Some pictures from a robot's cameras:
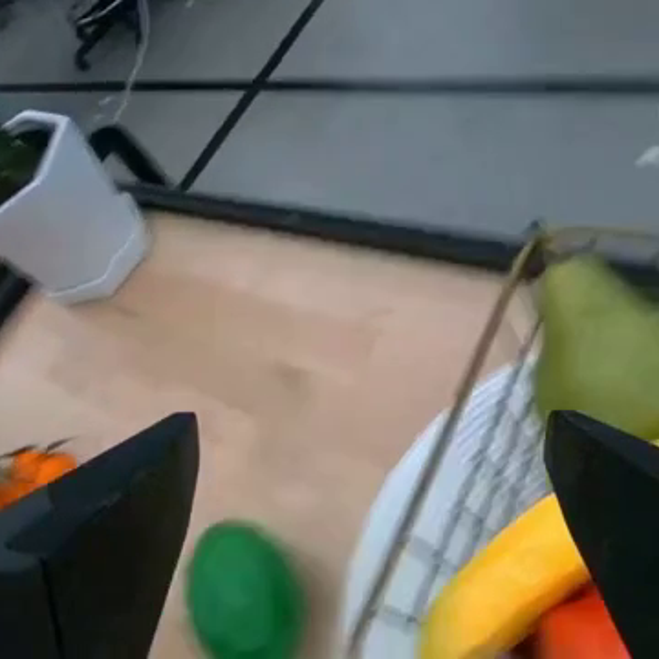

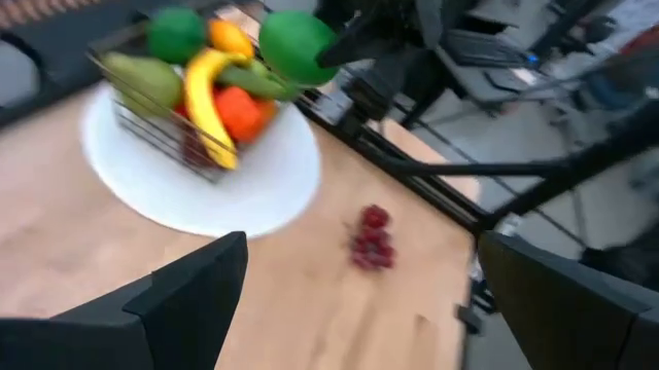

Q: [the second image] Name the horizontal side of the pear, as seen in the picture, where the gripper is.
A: right
